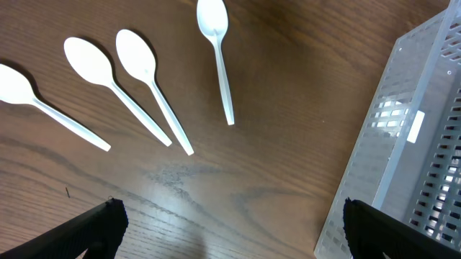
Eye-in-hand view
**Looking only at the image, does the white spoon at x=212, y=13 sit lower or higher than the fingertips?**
higher

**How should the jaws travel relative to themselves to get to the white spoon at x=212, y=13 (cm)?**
left: 2.5, up: 7.5, forward: 25.1

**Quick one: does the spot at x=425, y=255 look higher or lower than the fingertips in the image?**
lower

